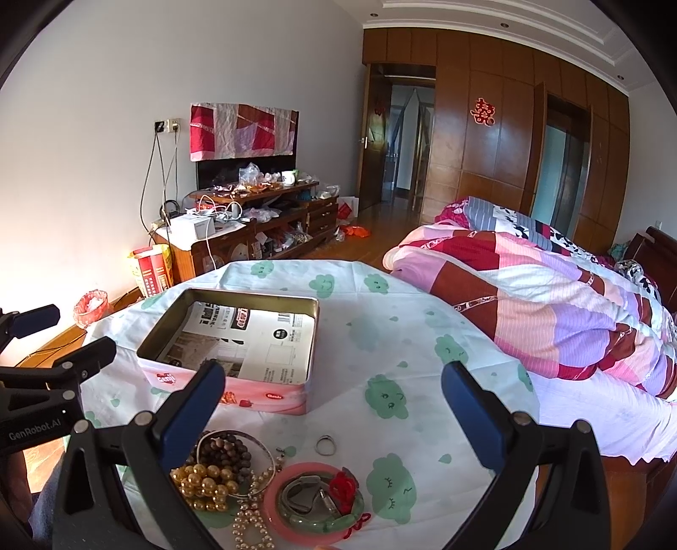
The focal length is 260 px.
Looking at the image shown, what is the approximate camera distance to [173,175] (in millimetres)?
1229

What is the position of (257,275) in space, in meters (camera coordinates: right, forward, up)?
(-0.130, 0.449, 0.023)

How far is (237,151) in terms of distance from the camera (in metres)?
1.39

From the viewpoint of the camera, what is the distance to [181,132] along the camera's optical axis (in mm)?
1144

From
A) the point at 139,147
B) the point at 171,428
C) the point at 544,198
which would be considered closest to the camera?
the point at 171,428

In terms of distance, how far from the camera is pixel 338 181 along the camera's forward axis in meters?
2.75

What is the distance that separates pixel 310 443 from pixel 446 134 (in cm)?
315.5

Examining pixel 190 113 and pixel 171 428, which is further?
pixel 190 113

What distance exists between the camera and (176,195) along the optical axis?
130.5 cm

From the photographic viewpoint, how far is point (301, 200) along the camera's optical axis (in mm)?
1847

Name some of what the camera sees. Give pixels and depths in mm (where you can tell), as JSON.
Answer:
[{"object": "open pink tin", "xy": [271, 396], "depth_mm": 221}, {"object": "patchwork quilt", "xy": [549, 296], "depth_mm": 499}, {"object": "pink bangle", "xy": [275, 521]}, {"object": "green jade bangle", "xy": [334, 523]}]

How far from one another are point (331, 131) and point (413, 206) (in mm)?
2185

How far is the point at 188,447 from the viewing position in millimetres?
66

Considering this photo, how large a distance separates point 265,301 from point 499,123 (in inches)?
121.67

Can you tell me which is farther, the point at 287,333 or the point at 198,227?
the point at 198,227

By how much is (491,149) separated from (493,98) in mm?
638

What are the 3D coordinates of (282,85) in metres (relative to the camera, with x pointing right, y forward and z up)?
(-0.384, 1.585, 1.630)

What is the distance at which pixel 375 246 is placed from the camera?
230.2 centimetres
